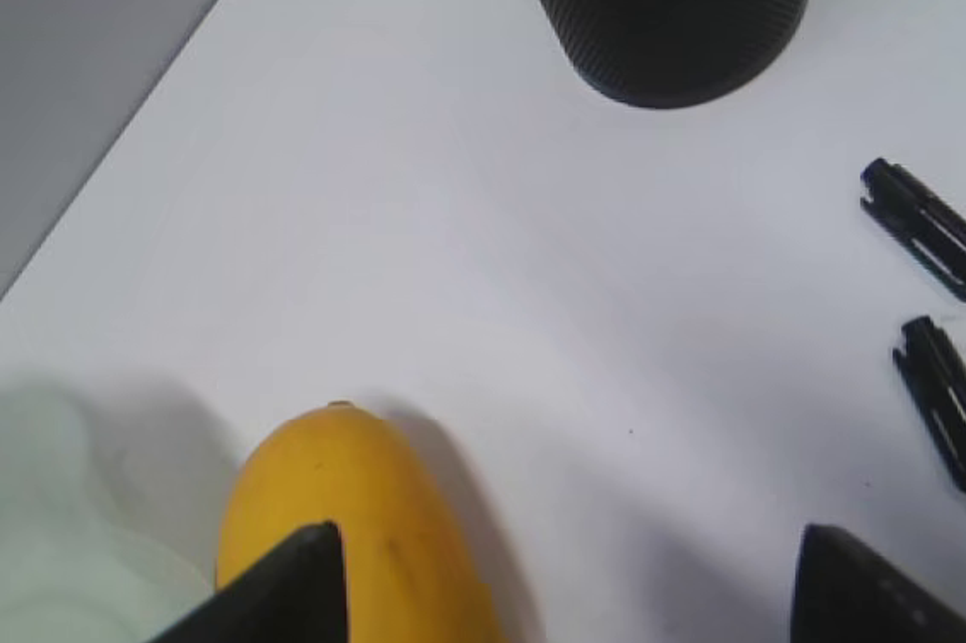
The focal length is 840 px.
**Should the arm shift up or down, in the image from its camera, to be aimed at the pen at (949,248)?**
Up.

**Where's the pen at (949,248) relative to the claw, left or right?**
Right.

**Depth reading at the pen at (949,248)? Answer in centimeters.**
21 centimeters.

